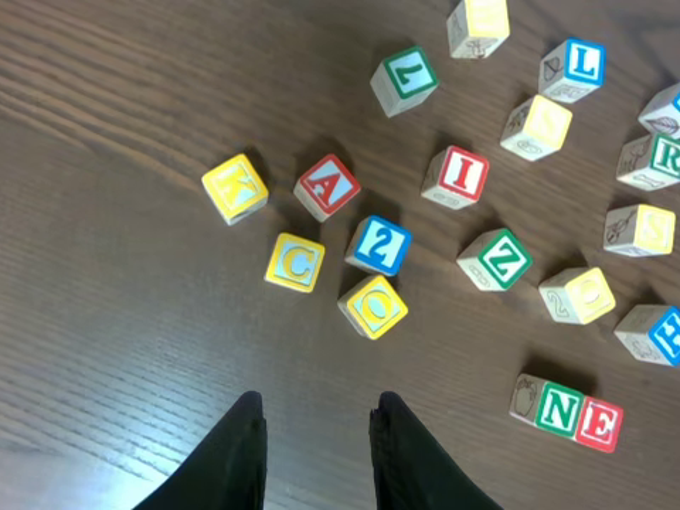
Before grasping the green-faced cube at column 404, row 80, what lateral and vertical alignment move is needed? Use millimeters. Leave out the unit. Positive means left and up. [-58, 43]
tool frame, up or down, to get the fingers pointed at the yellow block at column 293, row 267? down
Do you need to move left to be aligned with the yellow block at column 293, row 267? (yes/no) yes
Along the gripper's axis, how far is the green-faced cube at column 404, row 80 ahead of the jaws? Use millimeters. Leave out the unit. 246
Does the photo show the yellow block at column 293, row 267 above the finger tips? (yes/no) yes
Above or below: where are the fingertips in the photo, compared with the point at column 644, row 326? below
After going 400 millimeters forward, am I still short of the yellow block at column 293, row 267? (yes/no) no
